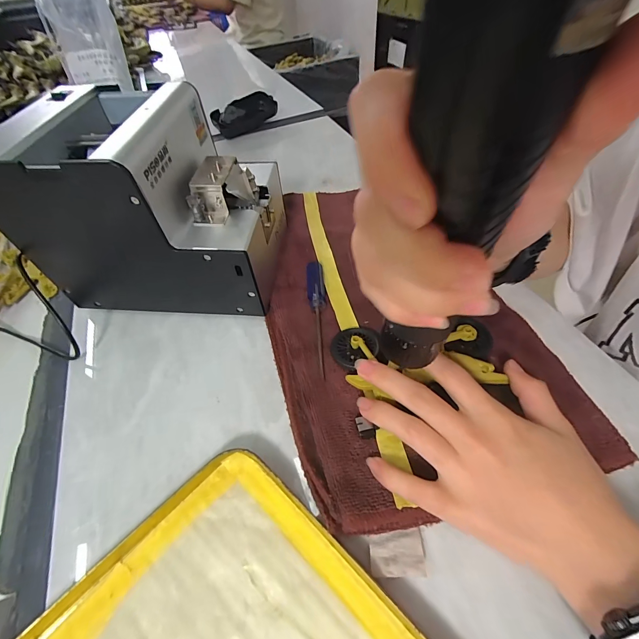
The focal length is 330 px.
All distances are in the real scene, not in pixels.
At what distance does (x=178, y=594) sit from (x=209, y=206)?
25.0cm

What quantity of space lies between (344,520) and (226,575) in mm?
72

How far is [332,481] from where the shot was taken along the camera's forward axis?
0.635 ft

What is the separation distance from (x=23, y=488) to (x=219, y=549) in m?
0.145

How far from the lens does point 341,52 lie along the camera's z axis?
1.165 m

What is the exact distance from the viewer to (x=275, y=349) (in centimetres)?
27.0

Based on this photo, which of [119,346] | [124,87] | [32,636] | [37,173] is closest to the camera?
[32,636]

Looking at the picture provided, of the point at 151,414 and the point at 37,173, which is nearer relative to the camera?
the point at 37,173

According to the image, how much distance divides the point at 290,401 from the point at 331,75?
4.198ft

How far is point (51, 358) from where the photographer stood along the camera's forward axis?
0.279m

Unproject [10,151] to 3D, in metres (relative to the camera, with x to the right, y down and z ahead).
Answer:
(-0.209, -0.113, 0.220)

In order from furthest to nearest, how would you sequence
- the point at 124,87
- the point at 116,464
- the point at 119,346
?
the point at 124,87
the point at 119,346
the point at 116,464

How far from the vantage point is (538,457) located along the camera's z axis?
17.6cm

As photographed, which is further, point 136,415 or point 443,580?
point 136,415

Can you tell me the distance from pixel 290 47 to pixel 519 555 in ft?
5.703

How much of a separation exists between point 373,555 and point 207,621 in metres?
0.093

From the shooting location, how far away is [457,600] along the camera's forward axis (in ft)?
0.565

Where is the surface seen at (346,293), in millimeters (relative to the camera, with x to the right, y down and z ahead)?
(23, -23, 287)

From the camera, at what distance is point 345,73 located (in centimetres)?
114.6

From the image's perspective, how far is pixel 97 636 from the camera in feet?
0.551

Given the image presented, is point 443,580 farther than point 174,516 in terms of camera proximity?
No

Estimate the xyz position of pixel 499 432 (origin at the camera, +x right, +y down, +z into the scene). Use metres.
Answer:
(0.101, 0.064, 0.184)

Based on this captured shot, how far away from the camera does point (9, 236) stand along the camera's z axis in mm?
241
